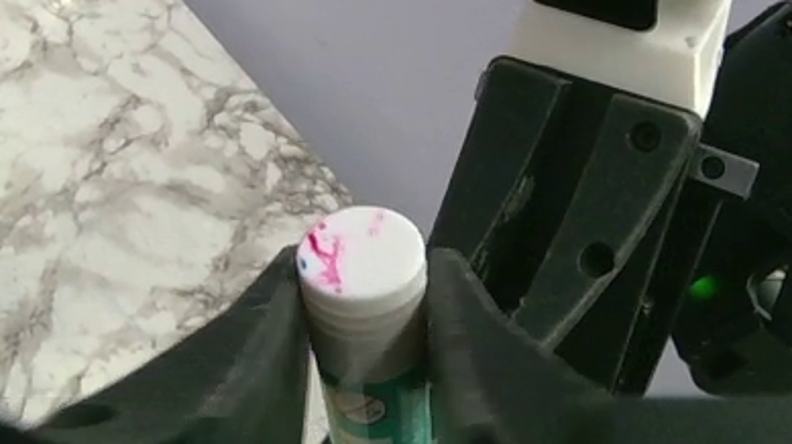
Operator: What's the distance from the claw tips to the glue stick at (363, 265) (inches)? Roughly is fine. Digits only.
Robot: 1
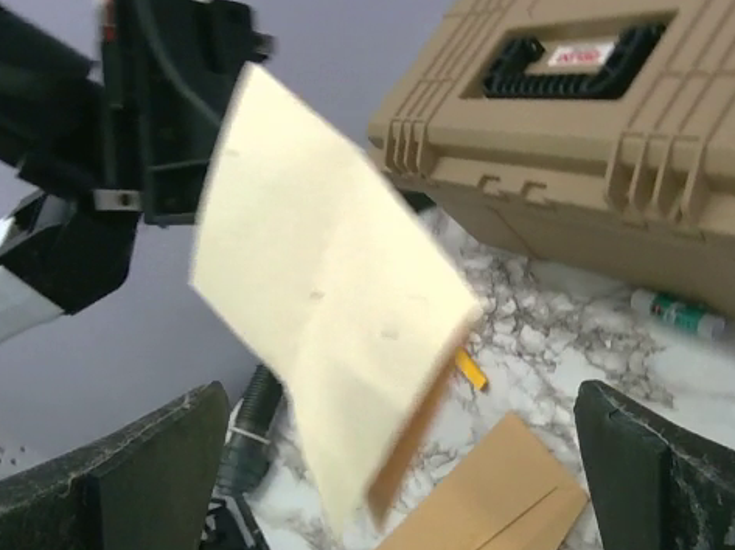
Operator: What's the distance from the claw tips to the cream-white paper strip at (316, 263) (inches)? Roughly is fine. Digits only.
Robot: 3
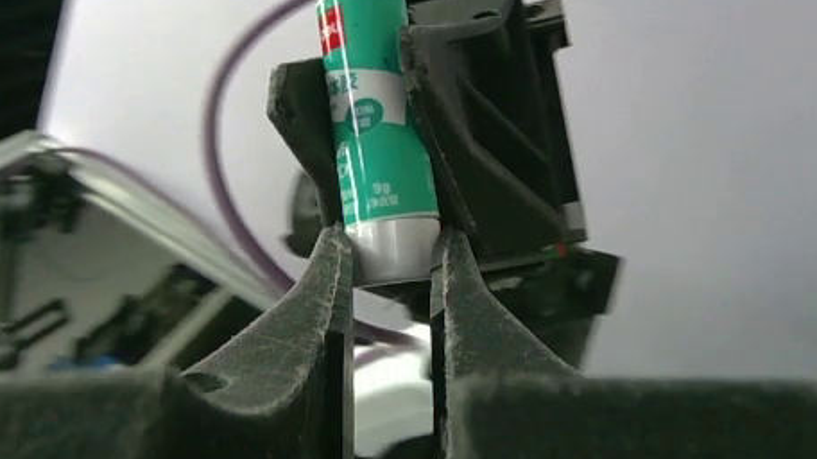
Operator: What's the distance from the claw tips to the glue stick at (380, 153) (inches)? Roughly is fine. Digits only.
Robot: 1
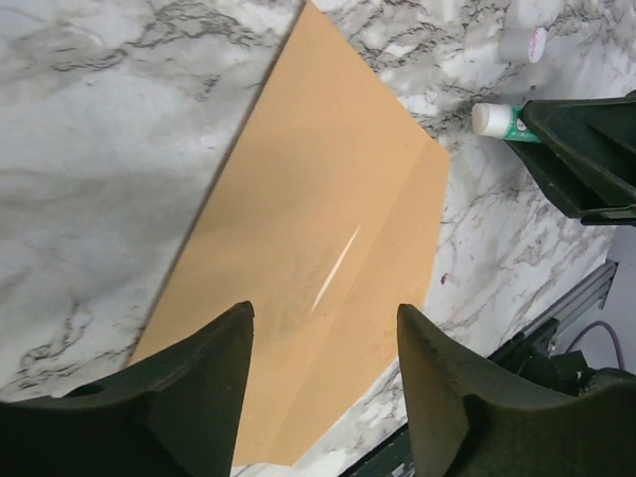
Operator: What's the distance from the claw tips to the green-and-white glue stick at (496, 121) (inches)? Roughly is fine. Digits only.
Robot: 6
